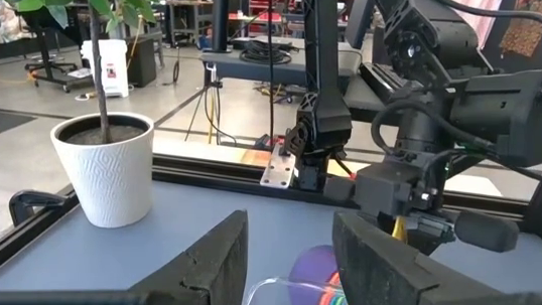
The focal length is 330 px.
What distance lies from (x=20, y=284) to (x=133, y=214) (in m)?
0.154

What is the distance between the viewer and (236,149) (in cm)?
70.1

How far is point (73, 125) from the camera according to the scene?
1.515ft

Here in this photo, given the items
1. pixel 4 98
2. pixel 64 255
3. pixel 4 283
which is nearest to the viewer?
pixel 4 283

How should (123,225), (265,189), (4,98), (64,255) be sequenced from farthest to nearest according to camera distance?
(4,98), (265,189), (123,225), (64,255)

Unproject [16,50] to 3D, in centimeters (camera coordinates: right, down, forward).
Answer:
(-406.4, -162.7, 511.7)

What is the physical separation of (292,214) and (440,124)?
28.1 centimetres

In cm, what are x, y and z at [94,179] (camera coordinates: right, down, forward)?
(-23.1, 3.6, 41.7)

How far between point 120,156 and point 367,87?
0.813m

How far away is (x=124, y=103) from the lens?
3630 millimetres

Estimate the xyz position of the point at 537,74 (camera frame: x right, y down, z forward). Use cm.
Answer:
(20.3, -5.9, 25.4)

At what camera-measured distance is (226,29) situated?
1.019 m

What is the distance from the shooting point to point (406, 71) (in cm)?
32.9

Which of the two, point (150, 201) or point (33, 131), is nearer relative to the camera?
point (150, 201)

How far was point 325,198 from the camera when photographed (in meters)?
0.549

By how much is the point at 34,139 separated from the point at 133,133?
9.388 feet

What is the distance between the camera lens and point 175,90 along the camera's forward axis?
4165 millimetres

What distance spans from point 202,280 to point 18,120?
12.630 feet

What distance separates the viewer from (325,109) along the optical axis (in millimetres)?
497

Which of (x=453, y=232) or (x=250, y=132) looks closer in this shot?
(x=453, y=232)

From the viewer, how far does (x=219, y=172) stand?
61.4 centimetres

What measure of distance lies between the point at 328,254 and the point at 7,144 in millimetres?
3176
